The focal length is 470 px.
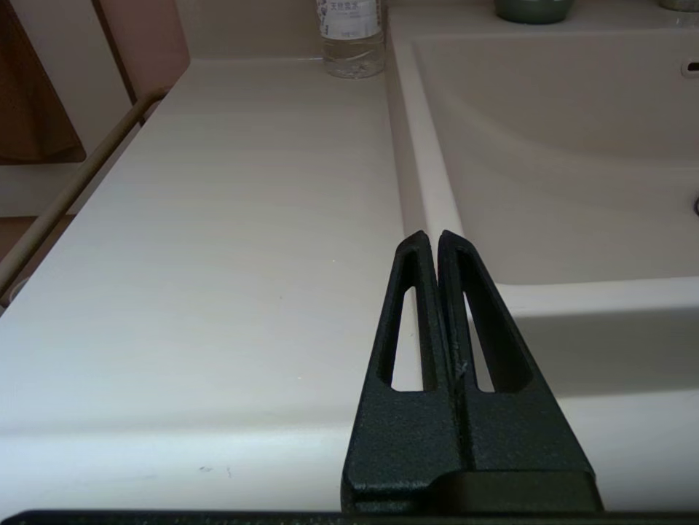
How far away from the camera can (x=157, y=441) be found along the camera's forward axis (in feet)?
0.707

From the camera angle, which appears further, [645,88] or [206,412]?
[645,88]

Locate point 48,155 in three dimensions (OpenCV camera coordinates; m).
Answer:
(-0.356, -0.127, 0.596)

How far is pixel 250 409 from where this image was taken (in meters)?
0.228

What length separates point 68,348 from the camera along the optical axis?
0.880ft

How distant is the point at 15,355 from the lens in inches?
10.55

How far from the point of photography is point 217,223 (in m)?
0.337

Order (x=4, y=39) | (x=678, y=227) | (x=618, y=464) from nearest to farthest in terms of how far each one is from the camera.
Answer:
1. (x=618, y=464)
2. (x=678, y=227)
3. (x=4, y=39)

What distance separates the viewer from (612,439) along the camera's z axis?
17.5 cm

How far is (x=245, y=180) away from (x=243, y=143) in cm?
5.7

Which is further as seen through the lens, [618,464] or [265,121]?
[265,121]

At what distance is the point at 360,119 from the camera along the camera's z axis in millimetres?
430

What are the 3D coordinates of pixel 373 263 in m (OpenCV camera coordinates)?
(0.016, 0.001, 0.296)

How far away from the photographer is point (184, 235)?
33.0 cm

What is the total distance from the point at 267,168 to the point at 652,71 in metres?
0.378

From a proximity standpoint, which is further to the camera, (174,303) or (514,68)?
(514,68)

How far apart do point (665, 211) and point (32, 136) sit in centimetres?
67.2

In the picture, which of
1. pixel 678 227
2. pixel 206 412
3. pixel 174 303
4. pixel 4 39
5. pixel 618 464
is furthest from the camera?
pixel 4 39

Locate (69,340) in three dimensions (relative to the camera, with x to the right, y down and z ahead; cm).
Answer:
(-15.3, 4.3, 27.3)

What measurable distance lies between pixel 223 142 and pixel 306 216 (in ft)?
0.426

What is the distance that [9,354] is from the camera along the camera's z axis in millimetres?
269

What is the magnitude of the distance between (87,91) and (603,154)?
57.3 centimetres

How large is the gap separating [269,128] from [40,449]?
297 millimetres
